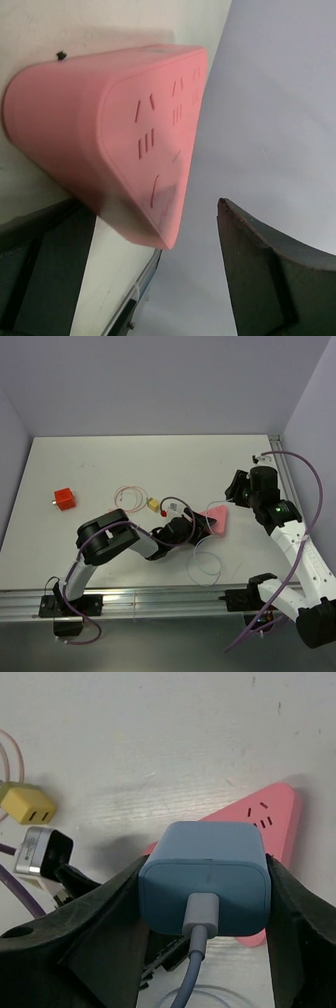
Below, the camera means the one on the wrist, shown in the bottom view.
| the yellow plug at [25, 803] major axis length | 2.4 in |
| gripper opening for the yellow plug at [25, 803] | 1.7 in |
| the blue plug at [206, 878] depth estimate | 4.6 in |
| the strip at [275, 817] range from camera | 11.9 in |
